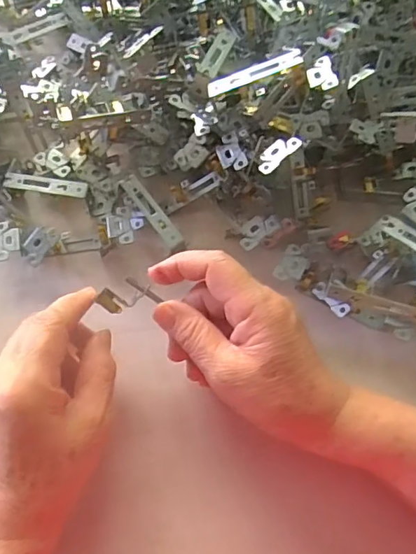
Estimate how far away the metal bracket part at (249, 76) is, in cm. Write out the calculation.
Edges: (207, 91), (301, 55)
Physical size ≈ 7.1 cm
Size in pixels = √((301 − 207)² + (91 − 55)²) = 101 px
Focal length ≈ 510 px
Distance = focal length × physical size / size in pixels = 510 × 7.1 / 101 = 35.9 cm
